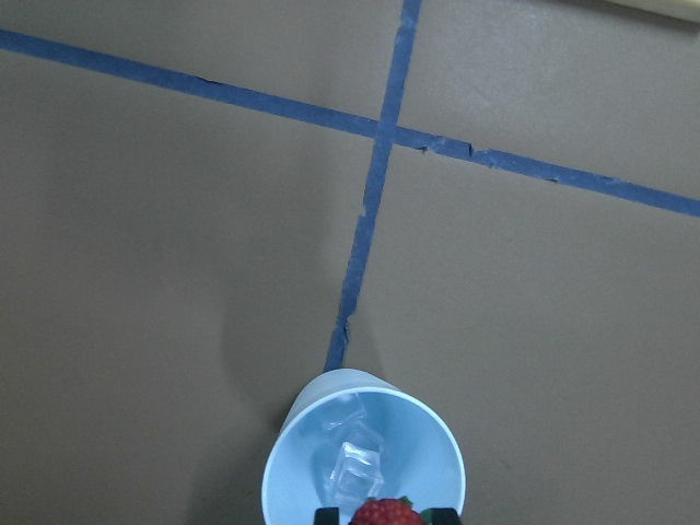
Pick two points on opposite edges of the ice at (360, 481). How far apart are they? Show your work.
Real span ≈ 2.6 cm
Edge pixels: (333, 472), (380, 488)
Apparent span = √((380 − 333)² + (488 − 472)²) = 50 px
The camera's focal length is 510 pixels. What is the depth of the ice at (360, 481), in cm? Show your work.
Depth = focal length × real span / apparent span = 510 × 2.6 / 50 = 26.5 cm
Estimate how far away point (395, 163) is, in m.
0.274
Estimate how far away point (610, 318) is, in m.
0.287
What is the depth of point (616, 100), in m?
0.287
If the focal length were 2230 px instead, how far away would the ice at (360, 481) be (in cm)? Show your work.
Depth = focal length × real span / apparent span = 2230 × 2.6 / 50 = 116.0 cm
